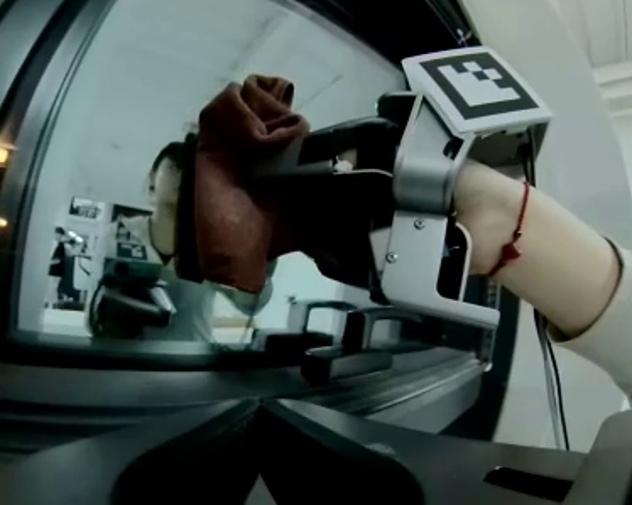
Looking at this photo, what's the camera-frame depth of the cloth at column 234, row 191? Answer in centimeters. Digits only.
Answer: 17.1
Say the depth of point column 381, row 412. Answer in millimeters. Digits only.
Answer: 177
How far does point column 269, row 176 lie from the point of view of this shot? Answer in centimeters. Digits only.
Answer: 16.5
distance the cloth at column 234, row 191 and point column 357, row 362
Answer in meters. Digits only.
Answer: 0.180
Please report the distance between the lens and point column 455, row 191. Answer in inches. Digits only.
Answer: 5.3
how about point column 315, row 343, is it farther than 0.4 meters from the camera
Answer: No
